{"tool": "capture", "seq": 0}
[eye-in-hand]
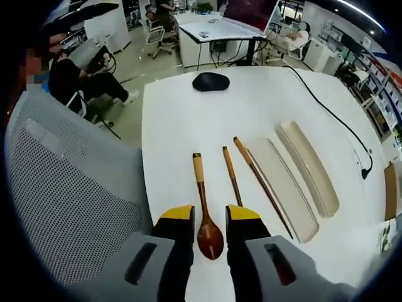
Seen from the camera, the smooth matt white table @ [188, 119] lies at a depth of 0.288 metres.
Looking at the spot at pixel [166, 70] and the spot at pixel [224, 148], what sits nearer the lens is the spot at pixel [224, 148].
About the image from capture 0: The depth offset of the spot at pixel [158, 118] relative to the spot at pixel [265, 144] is 0.039 metres.
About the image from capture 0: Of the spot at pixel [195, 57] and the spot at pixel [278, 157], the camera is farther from the spot at pixel [195, 57].
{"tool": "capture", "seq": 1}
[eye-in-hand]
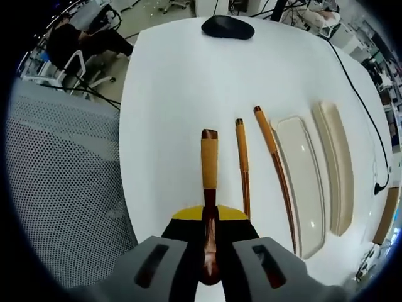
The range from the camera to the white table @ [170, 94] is 0.165 metres.
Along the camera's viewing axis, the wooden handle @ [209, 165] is 0.124 metres out.
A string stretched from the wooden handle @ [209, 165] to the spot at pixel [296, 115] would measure 0.145 metres.
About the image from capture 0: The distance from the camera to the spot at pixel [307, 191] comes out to 0.202 metres.
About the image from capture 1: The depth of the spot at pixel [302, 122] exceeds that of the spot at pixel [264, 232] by 0.021 metres.
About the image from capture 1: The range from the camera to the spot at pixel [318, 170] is 0.142 metres.
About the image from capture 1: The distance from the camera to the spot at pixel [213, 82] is 0.167 metres.
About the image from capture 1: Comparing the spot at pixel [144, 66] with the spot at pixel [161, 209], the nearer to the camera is the spot at pixel [161, 209].
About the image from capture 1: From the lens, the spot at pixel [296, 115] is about 0.156 metres away.
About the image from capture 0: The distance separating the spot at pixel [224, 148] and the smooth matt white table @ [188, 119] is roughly 0.104 metres.
